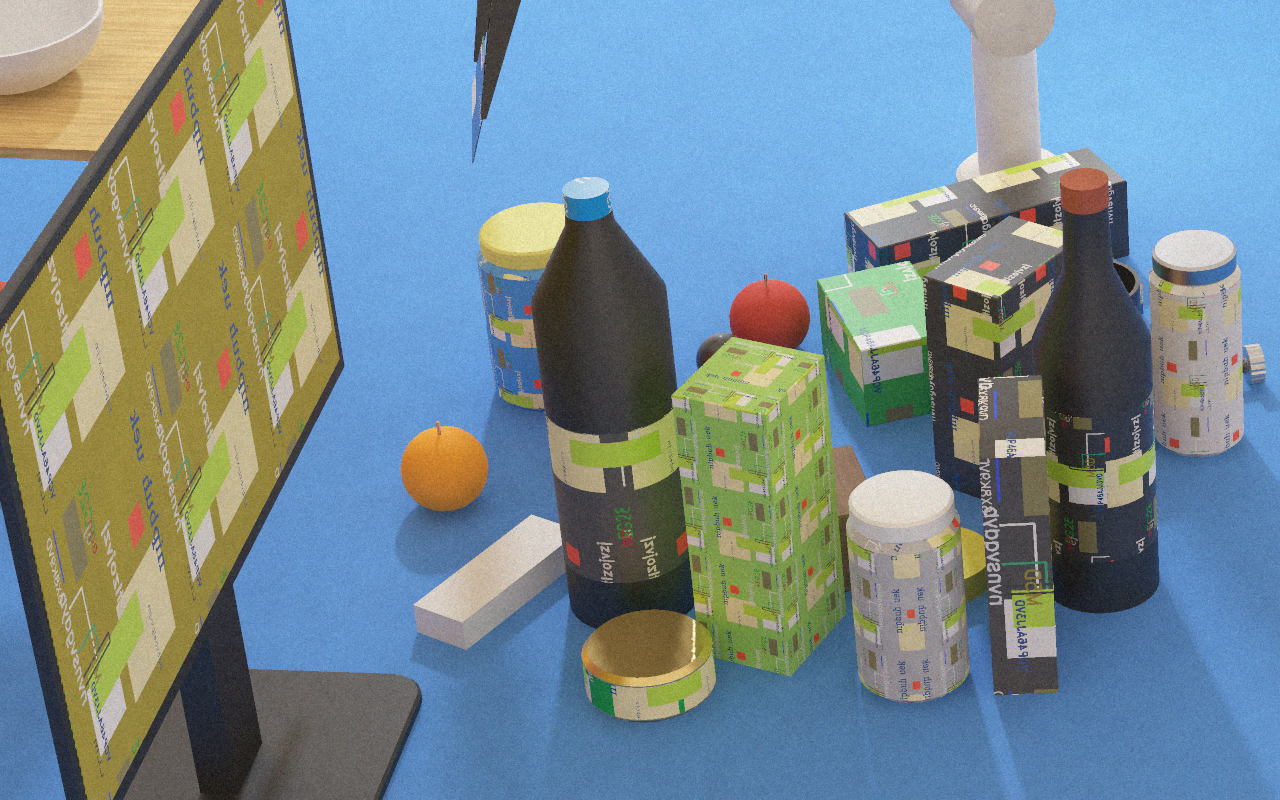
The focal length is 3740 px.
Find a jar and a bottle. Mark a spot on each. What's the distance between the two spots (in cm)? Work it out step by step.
Jar: at (907, 586), depth ≈ 233.2 cm
Bottle: at (1097, 416), depth ≈ 237.3 cm
Offset in the image plane ≈ 16.3 cm
Depth offset = 237.3 − 233.2 = 4.1 cm
Total distance = √(offset in the image plane² + depth offset²) = √(16.3² + 4.1²) = 16.8 cm
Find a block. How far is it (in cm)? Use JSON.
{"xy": [493, 584], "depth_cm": 251.1}
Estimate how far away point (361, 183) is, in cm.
309.2
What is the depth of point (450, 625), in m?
2.485
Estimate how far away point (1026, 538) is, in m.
2.319
